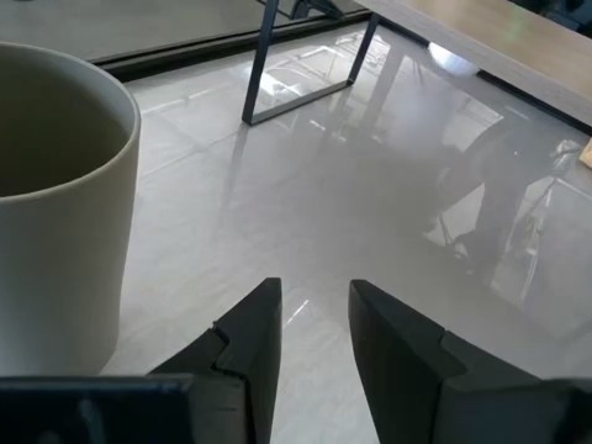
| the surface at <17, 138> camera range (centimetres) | 14.1 |
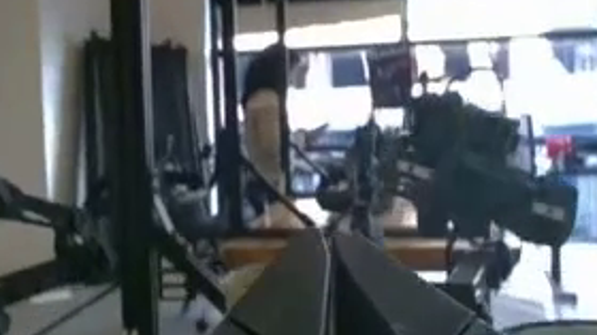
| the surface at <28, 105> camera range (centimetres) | 430.5 |
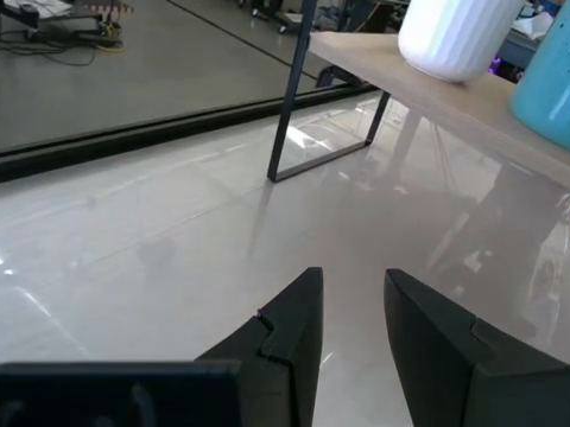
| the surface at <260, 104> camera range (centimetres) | 53.5 |
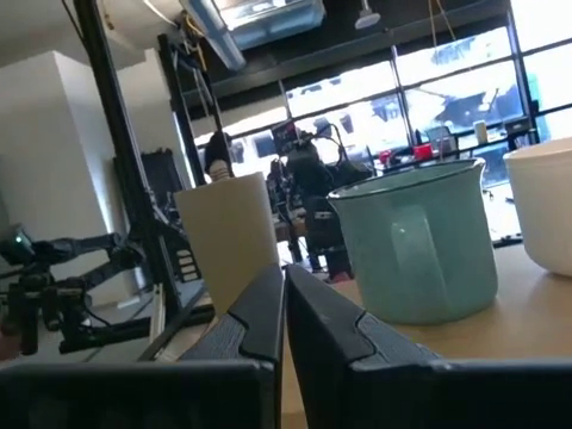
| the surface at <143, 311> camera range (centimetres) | 91.6 |
